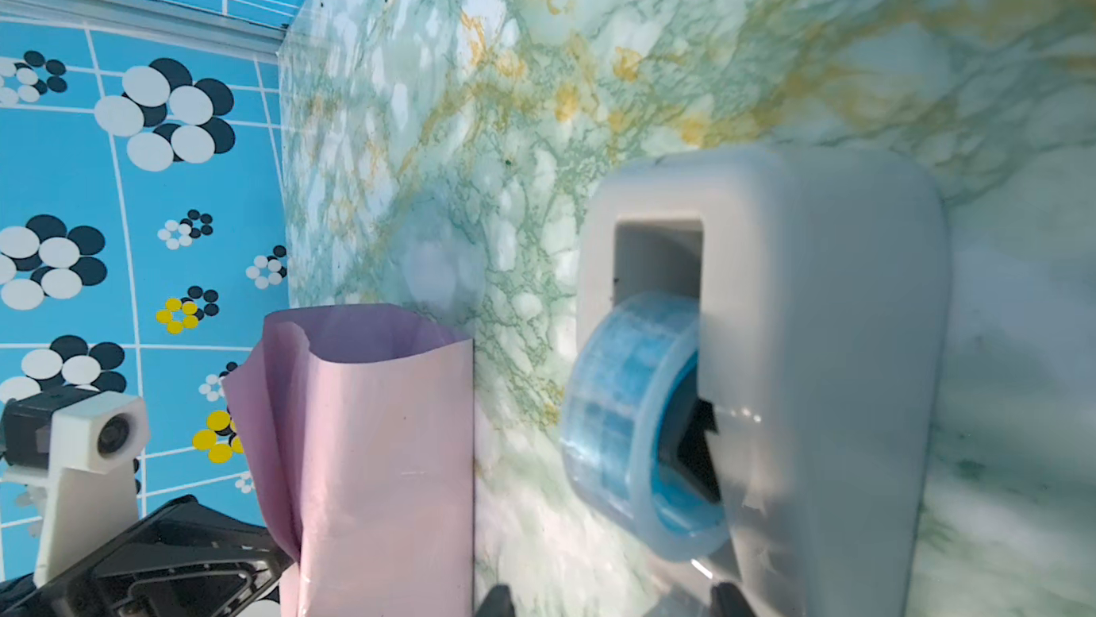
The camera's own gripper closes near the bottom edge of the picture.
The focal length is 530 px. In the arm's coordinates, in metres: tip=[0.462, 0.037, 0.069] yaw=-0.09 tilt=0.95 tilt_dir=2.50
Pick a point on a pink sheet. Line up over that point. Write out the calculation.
Pink sheet: at (352, 386)
Where the gripper would land: (786, 520)
Offset right in the image ≈ -0.164 m
Offset up in the image ≈ 0.017 m
Image right, in the arm's axes = (cos(yaw), sin(yaw)) = (cos(-0.09), sin(-0.09)) = (0.996, -0.090)
Image up, in the arm's axes = (-sin(yaw), cos(yaw)) = (0.090, 0.996)
Move = offset right · image right + offset up · image up = -0.164 · (0.996, -0.090) + 0.017 · (0.090, 0.996) = (-0.162, 0.032) m
Target = tip + move = (0.462, 0.037) + (-0.162, 0.032) = (0.300, 0.069) m
Distance to move = √((-0.162)² + 0.032²) = 0.165 m
Lined up already (within 0.02 m)? 0.165 ≥ 0.02, so no
